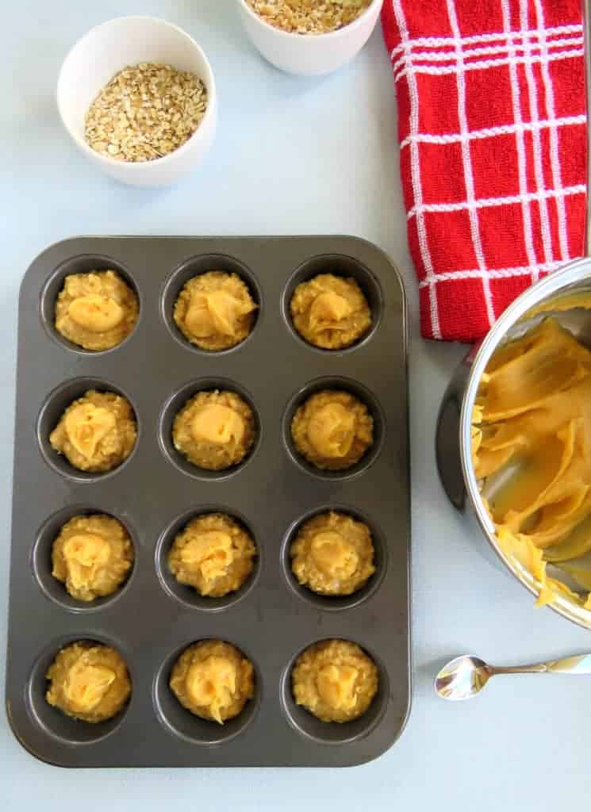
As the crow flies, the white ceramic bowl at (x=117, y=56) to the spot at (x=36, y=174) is 10.0 cm.
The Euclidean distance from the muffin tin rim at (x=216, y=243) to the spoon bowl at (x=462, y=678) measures 32.9 cm.
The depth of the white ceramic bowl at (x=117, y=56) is 80.8 cm.
